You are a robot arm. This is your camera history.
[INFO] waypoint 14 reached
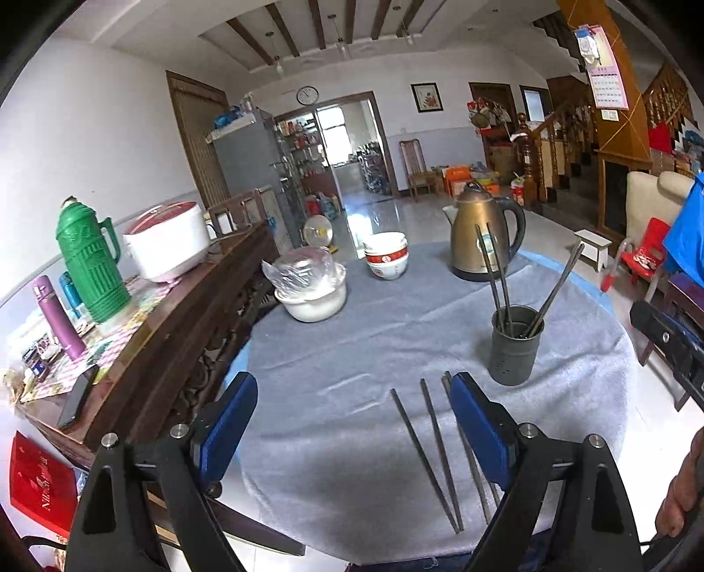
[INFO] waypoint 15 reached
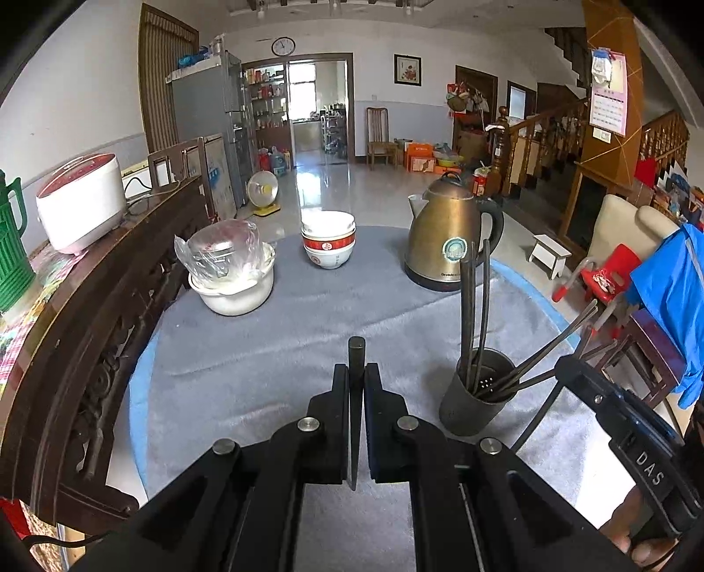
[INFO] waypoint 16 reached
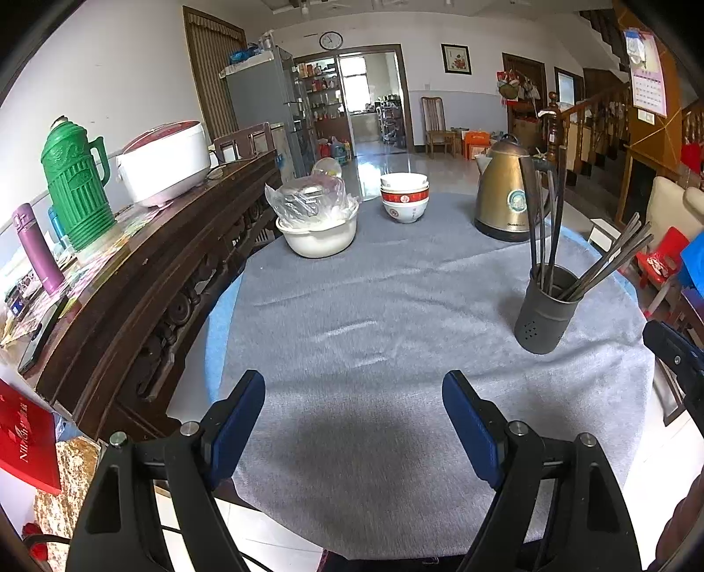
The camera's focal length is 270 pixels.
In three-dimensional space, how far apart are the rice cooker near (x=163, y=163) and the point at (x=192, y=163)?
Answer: 7.4 cm
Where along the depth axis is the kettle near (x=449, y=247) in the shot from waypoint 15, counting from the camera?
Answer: 47.7 cm
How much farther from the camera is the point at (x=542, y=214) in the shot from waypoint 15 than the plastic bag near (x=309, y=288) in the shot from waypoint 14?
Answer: 154.5 cm
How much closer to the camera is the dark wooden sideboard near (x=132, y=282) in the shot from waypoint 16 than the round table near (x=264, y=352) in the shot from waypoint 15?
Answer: 13.0 cm
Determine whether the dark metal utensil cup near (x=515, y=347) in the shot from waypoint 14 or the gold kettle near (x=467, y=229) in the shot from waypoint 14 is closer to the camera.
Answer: the dark metal utensil cup
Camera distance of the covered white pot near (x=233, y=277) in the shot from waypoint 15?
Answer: 42.9 cm
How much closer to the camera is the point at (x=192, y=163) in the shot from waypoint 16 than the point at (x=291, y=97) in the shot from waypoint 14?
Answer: 301.6 cm
